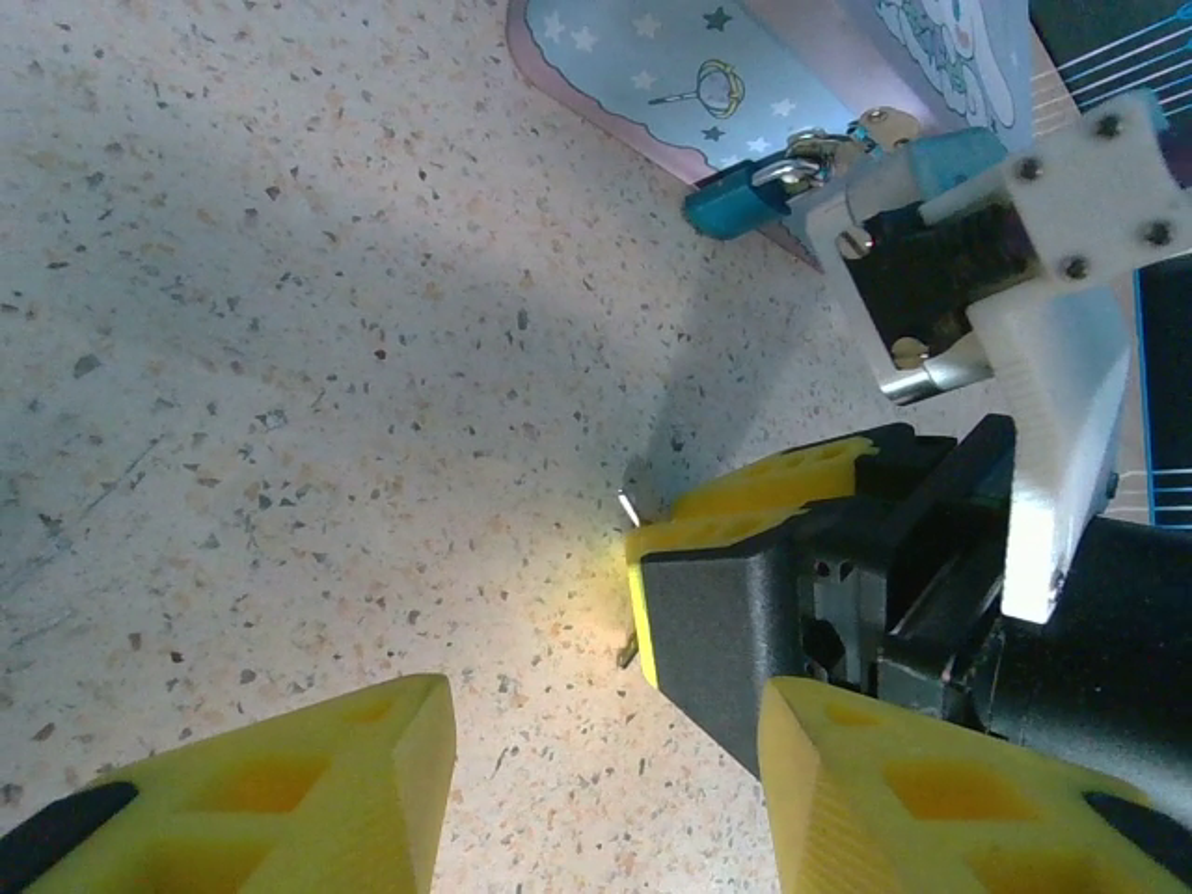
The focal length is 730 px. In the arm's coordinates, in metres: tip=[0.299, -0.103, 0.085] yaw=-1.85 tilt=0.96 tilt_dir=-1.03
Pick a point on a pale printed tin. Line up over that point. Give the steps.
Pale printed tin: pixel (745, 75)
Where the gripper would land: (348, 659)
Error right in the image ≈ 0.073 m
Error up in the image ≈ 0.144 m
Image right, in the arm's axes = (cos(yaw), sin(yaw)) = (cos(-1.85), sin(-1.85)) = (-0.276, -0.961)
Image up, in the arm's axes = (-sin(yaw), cos(yaw)) = (0.961, -0.276)
Move = error right × image right + error up × image up = 0.073 × (-0.276, -0.961) + 0.144 × (0.961, -0.276) = (0.118, -0.110) m
New position = tip + move = (0.299, -0.103) + (0.118, -0.110) = (0.417, -0.213) m
Distance to move = √(0.118² + (-0.110)²) = 0.161 m
Lined up before the move (within 0.02 m)? 0.161 ≥ 0.02, so no
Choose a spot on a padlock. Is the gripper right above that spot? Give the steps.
Padlock: pixel (742, 189)
Where the gripper would land: (348, 659)
Error right in the image ≈ 0.102 m
Error up in the image ≈ 0.132 m
Image right, in the arm's axes = (cos(yaw), sin(yaw)) = (cos(-1.85), sin(-1.85)) = (-0.276, -0.961)
Image up, in the arm's axes = (-sin(yaw), cos(yaw)) = (0.961, -0.276)
Move = error right × image right + error up × image up = 0.102 × (-0.276, -0.961) + 0.132 × (0.961, -0.276) = (0.099, -0.134) m
New position = tip + move = (0.299, -0.103) + (0.099, -0.134) = (0.398, -0.237) m
Distance to move = √(0.099² + (-0.134)²) = 0.167 m
Lined up (within 0.02 m)? 0.167 ≥ 0.02, so no
